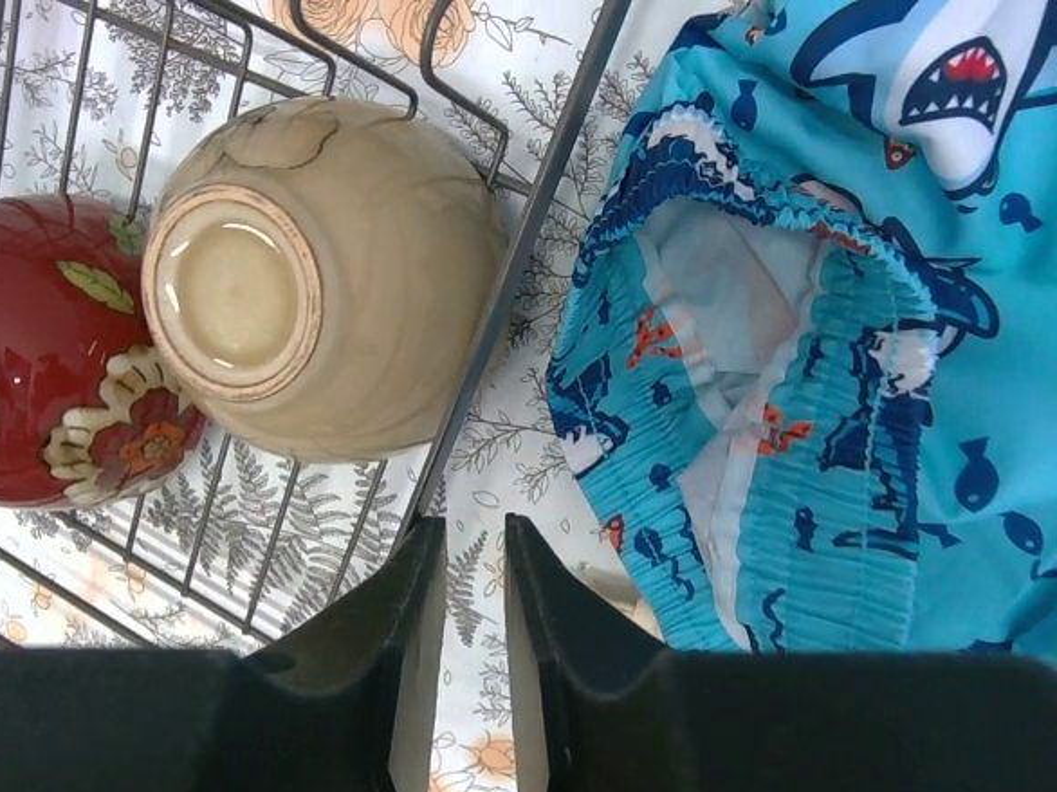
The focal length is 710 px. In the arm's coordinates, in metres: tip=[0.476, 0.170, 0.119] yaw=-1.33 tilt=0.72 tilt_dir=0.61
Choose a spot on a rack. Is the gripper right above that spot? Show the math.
Rack: at (240, 26)
Spot straight below the gripper: (555, 449)
Gap right in the image ≈ -0.117 m
Gap up in the image ≈ 0.141 m
Image right, in the arm's axes = (cos(yaw), sin(yaw)) = (cos(-1.33), sin(-1.33)) = (0.238, -0.971)
Image up, in the arm's axes = (-sin(yaw), cos(yaw)) = (0.971, 0.238)
Move = gap right × image right + gap up × image up = -0.117 × (0.238, -0.971) + 0.141 × (0.971, 0.238) = (0.109, 0.147) m
New position = tip + move = (0.476, 0.170) + (0.109, 0.147) = (0.585, 0.317) m
Distance to move = √(0.109² + 0.147²) = 0.183 m
Lined up (within 0.02 m)? 0.183 ≥ 0.02, so no
